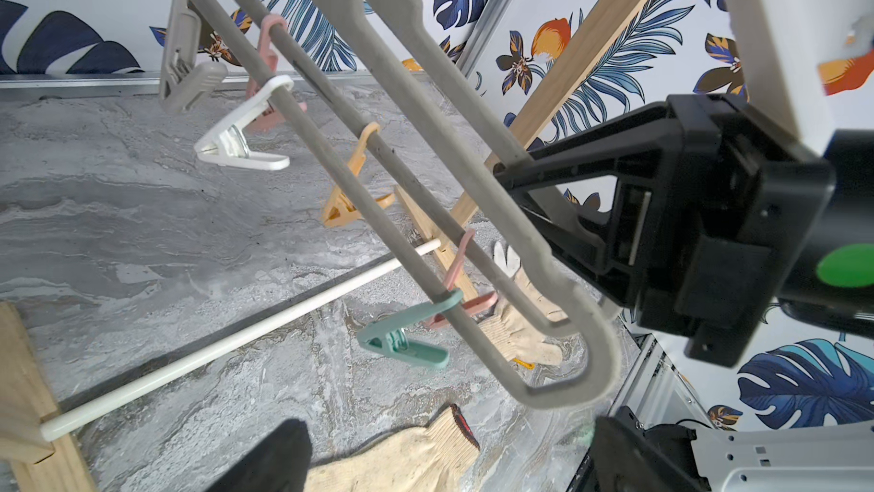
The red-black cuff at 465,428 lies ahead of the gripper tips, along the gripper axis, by 20.7 cm.
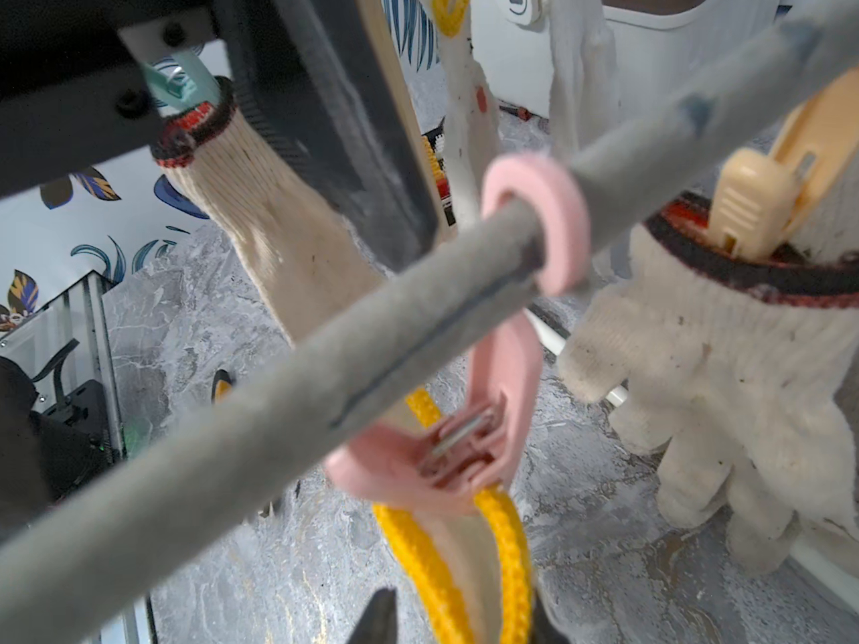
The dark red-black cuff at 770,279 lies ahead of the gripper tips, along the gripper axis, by 5.0 cm.
